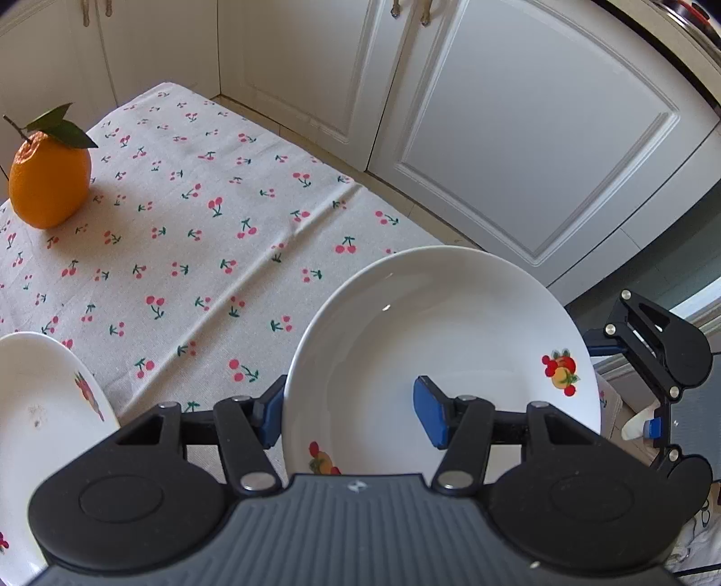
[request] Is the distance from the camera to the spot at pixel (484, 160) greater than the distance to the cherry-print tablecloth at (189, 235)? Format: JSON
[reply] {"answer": true}
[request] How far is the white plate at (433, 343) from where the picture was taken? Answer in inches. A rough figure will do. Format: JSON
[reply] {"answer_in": 7}
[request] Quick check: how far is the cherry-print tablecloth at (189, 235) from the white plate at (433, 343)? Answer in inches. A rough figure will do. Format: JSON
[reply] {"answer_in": 7}
